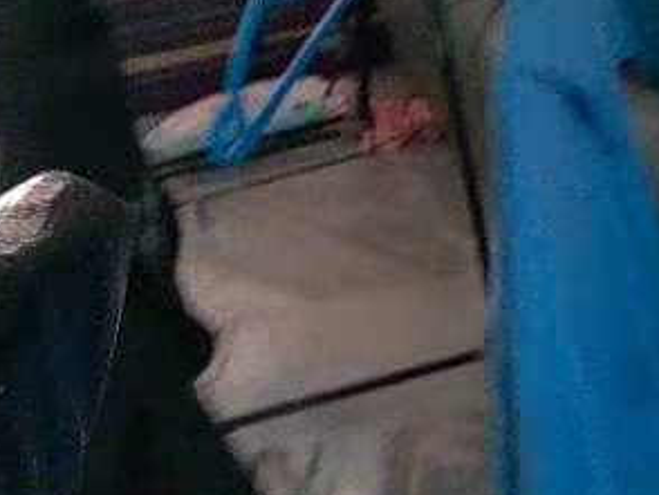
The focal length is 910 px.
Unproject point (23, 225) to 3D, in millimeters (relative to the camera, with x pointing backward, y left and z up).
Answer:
(-84, 28, 2)

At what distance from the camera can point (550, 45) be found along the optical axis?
1.850ft

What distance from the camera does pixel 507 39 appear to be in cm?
57.0

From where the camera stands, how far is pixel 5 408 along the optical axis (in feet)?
0.227

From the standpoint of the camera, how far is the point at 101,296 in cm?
8.9

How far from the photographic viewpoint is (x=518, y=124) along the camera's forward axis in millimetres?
570

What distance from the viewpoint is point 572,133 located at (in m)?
0.580

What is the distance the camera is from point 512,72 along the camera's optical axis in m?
0.568

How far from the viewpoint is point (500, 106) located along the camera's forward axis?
59.0cm

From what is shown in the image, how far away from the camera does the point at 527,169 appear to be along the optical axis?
580 millimetres
